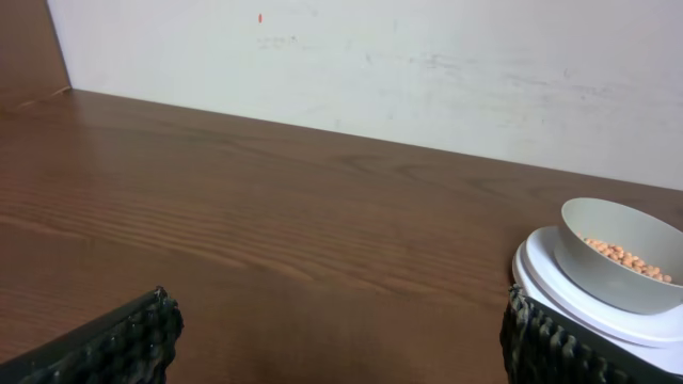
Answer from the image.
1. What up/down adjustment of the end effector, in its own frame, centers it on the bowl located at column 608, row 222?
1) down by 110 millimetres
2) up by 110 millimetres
1) down by 110 millimetres
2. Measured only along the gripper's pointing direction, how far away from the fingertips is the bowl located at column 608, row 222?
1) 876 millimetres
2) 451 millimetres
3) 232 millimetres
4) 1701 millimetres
3) 232 millimetres
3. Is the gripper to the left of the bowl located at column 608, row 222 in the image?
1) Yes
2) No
1) Yes
